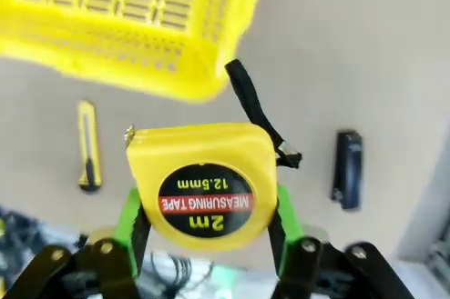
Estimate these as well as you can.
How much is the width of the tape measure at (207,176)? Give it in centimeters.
5.0

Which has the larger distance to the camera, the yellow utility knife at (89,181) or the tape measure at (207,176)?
yellow utility knife

